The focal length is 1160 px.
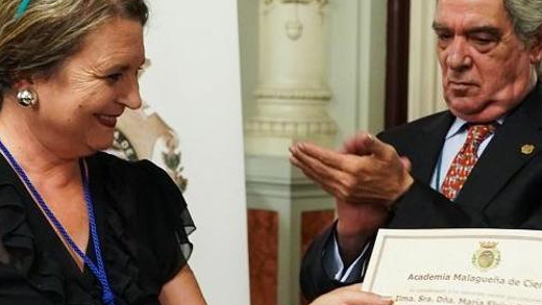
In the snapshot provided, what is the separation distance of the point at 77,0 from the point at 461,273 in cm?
88

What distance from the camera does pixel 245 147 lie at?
622 centimetres

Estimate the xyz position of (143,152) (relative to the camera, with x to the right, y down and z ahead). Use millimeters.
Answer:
(-401, 0, 3687)

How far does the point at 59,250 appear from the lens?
224cm

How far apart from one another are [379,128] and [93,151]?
390cm

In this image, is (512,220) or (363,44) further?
(363,44)

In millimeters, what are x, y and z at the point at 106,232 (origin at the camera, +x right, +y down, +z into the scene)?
(-329, 162, 2353)

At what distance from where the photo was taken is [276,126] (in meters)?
6.06

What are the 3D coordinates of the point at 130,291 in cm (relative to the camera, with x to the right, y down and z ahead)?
(-27, 27, 229)

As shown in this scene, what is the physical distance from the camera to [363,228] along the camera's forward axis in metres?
2.59

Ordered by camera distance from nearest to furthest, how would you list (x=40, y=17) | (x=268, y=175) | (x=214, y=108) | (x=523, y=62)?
(x=40, y=17) < (x=523, y=62) < (x=214, y=108) < (x=268, y=175)

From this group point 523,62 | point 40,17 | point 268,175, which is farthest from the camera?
point 268,175

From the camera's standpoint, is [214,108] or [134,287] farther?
[214,108]

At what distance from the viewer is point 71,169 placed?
2387 millimetres

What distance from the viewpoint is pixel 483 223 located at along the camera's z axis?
2520 millimetres

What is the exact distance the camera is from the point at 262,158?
6010mm

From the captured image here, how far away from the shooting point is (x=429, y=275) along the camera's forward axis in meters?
2.10

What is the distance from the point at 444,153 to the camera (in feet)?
9.24

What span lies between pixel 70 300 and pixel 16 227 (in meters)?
0.17

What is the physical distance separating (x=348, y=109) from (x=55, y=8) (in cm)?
404

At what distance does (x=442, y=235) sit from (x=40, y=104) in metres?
0.81

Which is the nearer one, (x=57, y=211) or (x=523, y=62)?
(x=57, y=211)

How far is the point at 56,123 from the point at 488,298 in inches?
35.0
